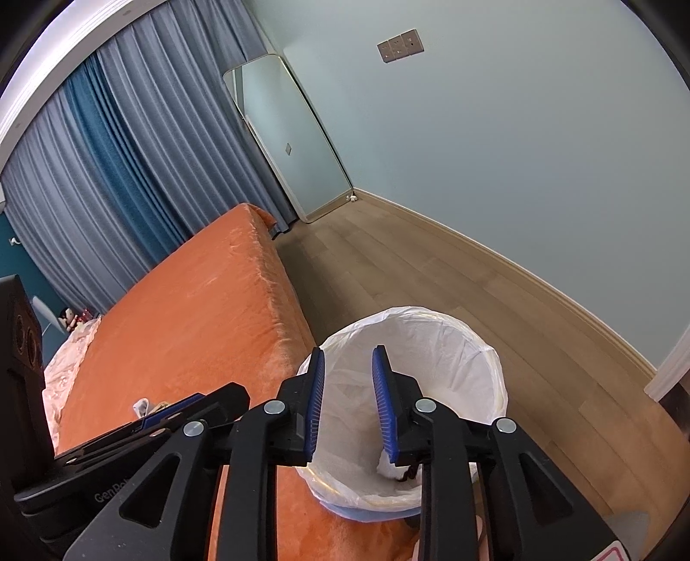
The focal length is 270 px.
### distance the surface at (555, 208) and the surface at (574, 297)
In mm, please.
Approximately 316 mm.

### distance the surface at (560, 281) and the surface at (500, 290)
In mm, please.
Approximately 261 mm.

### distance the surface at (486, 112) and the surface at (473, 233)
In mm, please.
Approximately 556 mm.

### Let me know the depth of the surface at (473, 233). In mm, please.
1055 mm or so.

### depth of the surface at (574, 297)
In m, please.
Maybe 0.660 m.

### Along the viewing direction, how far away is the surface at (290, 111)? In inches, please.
Around 66.7 in.

